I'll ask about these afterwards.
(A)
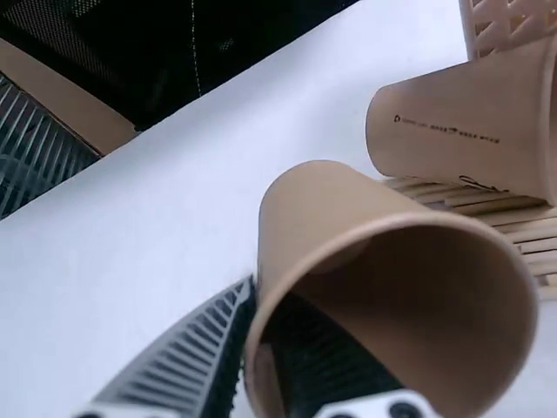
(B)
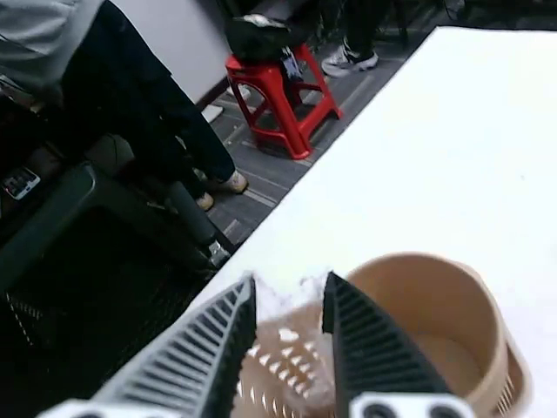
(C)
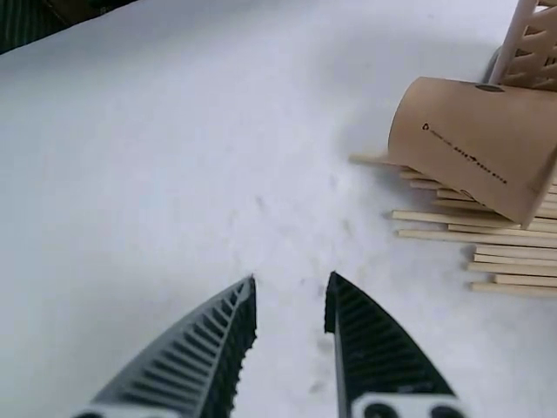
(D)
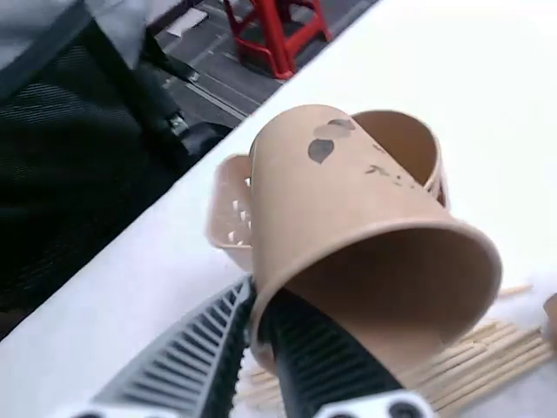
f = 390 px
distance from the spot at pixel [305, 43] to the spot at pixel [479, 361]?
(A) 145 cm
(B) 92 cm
(A) 145 cm
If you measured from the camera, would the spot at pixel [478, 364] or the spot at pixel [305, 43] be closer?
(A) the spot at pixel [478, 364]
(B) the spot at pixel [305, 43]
(A) the spot at pixel [478, 364]
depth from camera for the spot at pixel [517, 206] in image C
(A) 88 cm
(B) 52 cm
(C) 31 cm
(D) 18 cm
(D) 18 cm
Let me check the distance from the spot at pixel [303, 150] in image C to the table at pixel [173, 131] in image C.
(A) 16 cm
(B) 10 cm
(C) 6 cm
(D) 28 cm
(B) 10 cm
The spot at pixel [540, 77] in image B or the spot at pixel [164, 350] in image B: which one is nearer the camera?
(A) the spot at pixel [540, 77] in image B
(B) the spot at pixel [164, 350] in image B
(B) the spot at pixel [164, 350] in image B
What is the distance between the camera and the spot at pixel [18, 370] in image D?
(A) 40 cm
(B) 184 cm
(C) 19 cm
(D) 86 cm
(A) 40 cm
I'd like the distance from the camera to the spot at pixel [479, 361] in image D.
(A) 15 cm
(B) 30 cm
(B) 30 cm
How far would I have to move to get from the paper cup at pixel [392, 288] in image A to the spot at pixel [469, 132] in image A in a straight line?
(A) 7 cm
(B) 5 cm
(A) 7 cm
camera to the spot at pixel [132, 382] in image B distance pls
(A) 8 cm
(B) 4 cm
(A) 8 cm
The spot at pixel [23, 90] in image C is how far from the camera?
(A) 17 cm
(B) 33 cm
(B) 33 cm
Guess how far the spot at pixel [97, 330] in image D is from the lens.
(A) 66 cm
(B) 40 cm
(B) 40 cm
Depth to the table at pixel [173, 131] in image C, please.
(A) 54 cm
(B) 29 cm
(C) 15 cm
(B) 29 cm
